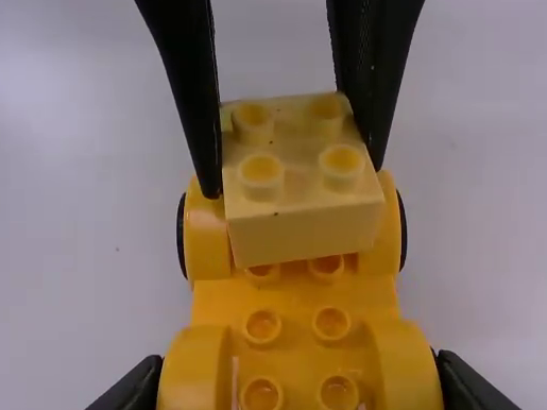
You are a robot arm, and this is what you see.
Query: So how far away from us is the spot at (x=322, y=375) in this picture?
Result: 91 millimeters.
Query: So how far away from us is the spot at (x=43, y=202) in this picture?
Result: 153 millimeters.
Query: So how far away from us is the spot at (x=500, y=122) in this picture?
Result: 169 millimeters.
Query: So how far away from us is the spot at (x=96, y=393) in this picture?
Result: 109 millimeters.
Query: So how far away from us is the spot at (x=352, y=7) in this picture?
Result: 102 millimeters.
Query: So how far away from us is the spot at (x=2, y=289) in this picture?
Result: 131 millimeters.
